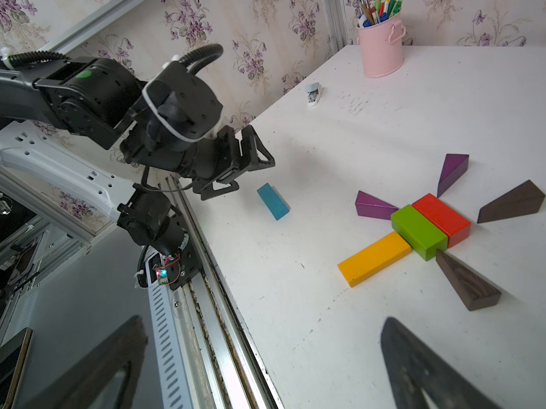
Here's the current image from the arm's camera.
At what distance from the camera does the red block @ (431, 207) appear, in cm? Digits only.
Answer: 31.4
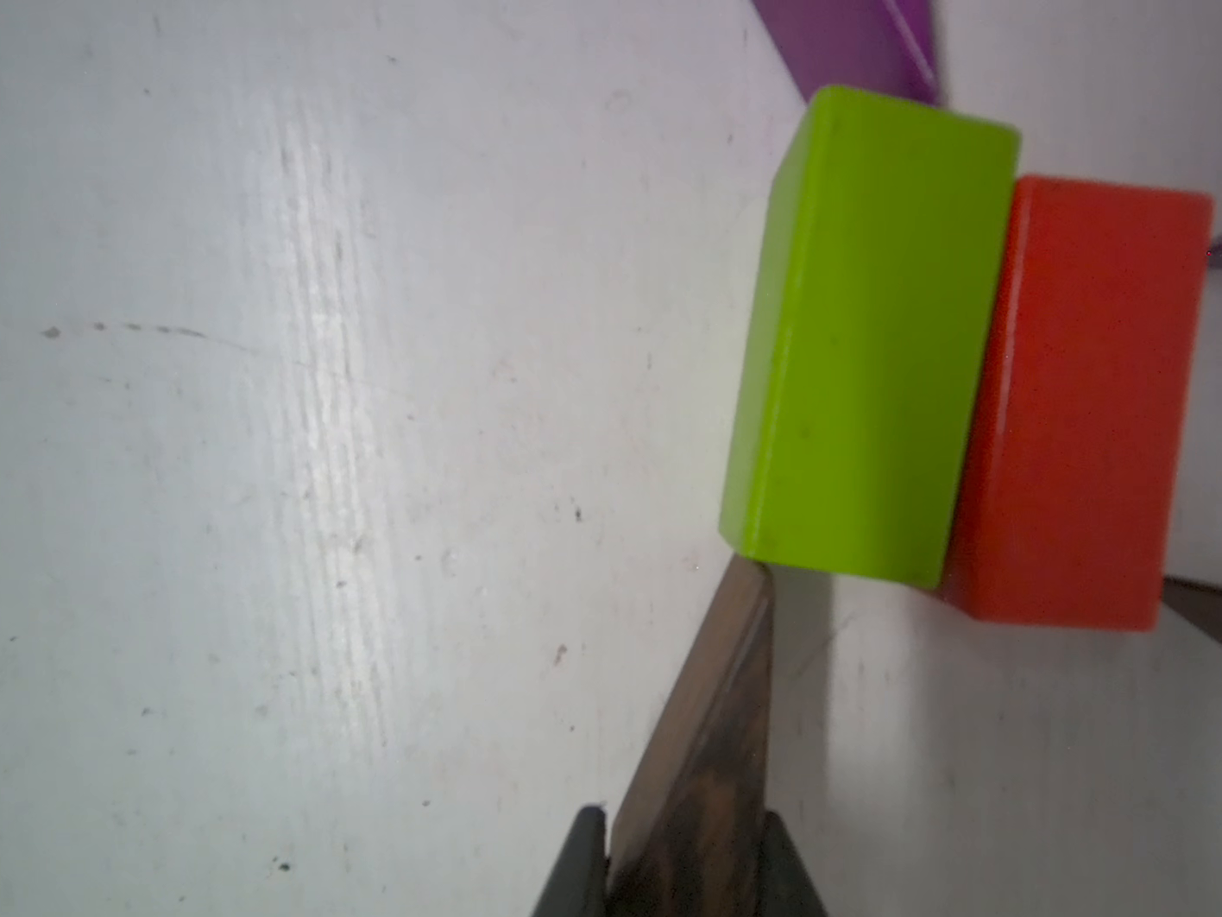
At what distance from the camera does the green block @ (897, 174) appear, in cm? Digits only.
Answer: 8.3
